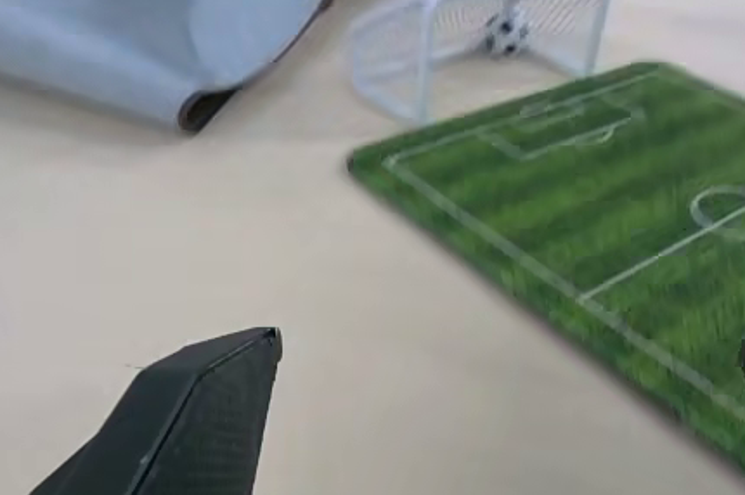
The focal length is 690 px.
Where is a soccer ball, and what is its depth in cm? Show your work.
Position in the image: (508, 30)
Opposite edges: (506, 11), (506, 56)
Apparent span = 56 - 11 = 45 px
True span ~ 2.2 cm
Distance = focal length * true span / apparent span = 690 * 2.2 / 45 = 33.7 cm
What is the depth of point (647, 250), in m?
0.22
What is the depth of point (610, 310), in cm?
19.6
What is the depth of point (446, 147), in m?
0.27
